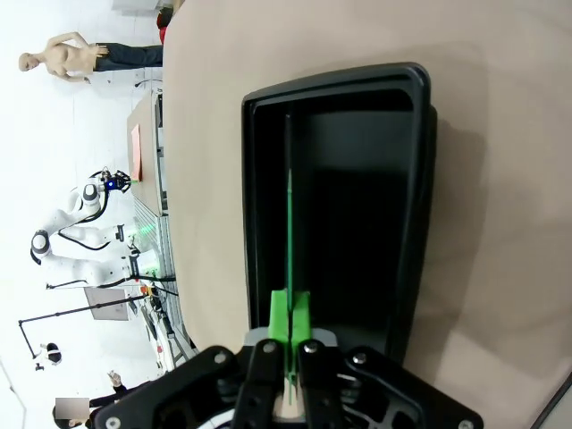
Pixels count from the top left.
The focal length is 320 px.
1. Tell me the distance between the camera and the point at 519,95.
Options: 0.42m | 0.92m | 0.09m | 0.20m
0.09m
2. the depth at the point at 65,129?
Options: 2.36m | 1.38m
2.36m
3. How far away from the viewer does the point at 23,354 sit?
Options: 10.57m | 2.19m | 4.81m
2.19m
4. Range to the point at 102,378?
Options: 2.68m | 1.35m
2.68m
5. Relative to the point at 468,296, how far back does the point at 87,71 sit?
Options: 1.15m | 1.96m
1.96m
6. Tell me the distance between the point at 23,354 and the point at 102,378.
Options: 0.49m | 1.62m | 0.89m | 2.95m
0.89m
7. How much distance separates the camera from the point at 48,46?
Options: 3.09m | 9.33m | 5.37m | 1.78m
1.78m
